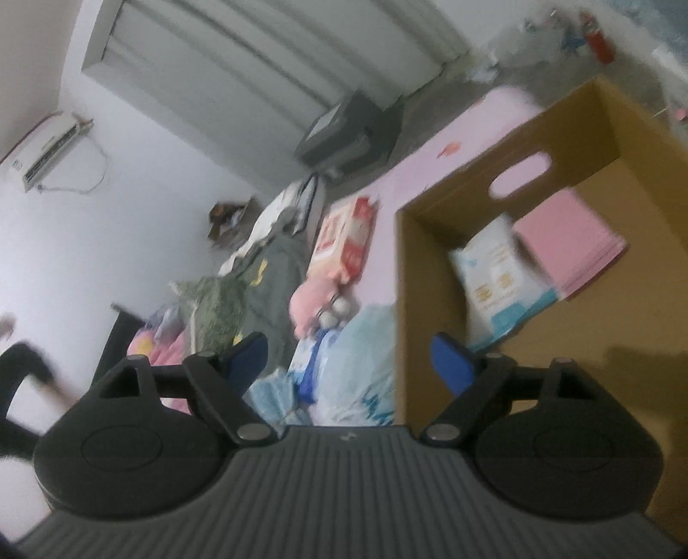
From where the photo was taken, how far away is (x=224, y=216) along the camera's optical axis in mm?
2841

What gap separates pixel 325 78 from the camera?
6.913 feet

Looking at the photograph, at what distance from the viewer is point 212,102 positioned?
230.2 centimetres

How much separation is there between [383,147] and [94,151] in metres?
2.660

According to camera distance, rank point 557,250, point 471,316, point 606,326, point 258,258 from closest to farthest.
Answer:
point 606,326 < point 557,250 < point 471,316 < point 258,258

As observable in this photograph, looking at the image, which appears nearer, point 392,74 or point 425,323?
point 425,323

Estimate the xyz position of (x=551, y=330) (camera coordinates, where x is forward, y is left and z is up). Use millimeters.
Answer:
(271, -203, -70)

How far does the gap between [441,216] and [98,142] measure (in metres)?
3.353

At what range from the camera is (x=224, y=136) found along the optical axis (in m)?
2.556

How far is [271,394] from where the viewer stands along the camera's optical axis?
0.499m

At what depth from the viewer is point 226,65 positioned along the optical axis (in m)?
2.043

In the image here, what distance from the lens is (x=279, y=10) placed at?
1.674 metres

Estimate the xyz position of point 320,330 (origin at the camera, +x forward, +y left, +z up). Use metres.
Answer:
(0.553, 0.051, -0.121)

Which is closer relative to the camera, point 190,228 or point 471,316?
point 471,316

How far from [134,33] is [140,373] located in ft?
10.149

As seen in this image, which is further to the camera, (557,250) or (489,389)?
(557,250)

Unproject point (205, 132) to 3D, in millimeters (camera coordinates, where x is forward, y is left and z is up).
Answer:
(2541, 1301, 1165)

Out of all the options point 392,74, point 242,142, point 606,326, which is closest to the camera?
point 606,326

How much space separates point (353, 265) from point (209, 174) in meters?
2.550

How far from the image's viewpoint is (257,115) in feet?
7.866

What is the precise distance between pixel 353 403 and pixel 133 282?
8.584 feet

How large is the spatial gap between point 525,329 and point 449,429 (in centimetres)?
29.3

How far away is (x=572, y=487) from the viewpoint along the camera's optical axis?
0.034m
